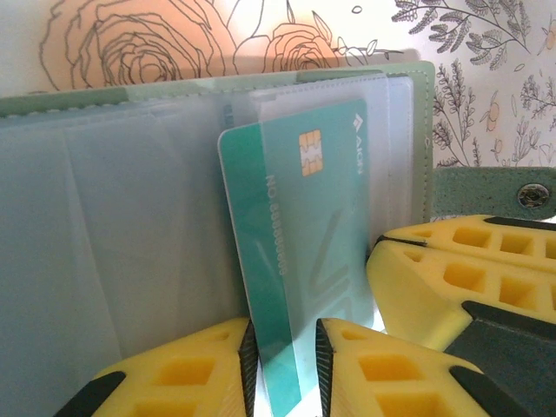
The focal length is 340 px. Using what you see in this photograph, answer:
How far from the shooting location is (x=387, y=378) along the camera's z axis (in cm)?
7.0

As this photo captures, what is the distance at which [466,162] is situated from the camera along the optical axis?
0.520ft

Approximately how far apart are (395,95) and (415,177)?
3.5 cm

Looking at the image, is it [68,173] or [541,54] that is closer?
[68,173]

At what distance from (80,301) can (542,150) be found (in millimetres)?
257

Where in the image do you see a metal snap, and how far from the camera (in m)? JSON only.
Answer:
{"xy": [533, 195], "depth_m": 0.126}

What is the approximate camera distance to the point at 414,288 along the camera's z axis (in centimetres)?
9.6

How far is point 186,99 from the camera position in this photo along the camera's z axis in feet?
0.229

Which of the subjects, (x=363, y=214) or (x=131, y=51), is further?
(x=363, y=214)

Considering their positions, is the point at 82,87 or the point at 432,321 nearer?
the point at 82,87

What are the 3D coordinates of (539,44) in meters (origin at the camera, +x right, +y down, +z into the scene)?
(0.137, -0.087, 0.178)

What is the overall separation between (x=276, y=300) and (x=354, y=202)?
0.126 ft

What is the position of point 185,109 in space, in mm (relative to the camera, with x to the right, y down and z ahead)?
(-19, -20, 69)

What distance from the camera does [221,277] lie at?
8.3 cm

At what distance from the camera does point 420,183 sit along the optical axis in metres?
0.133

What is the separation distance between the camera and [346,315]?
0.115m

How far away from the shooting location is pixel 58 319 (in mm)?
62

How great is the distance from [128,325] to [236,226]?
0.031 metres
